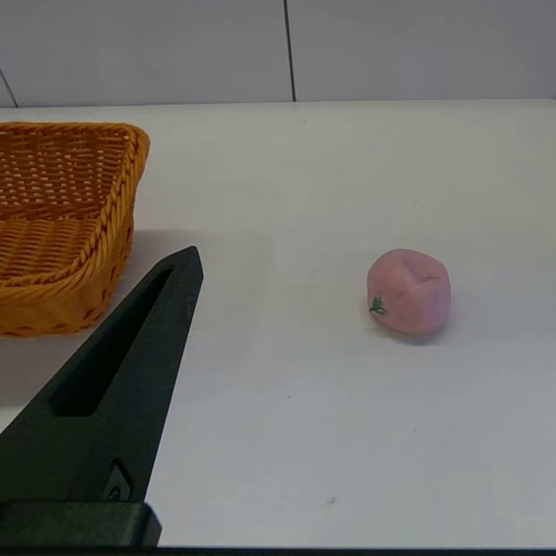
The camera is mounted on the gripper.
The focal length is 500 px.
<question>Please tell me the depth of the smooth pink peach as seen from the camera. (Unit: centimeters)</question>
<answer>Its depth is about 35.3 centimetres.</answer>
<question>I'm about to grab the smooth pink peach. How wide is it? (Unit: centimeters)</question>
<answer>Something like 6.1 centimetres.</answer>
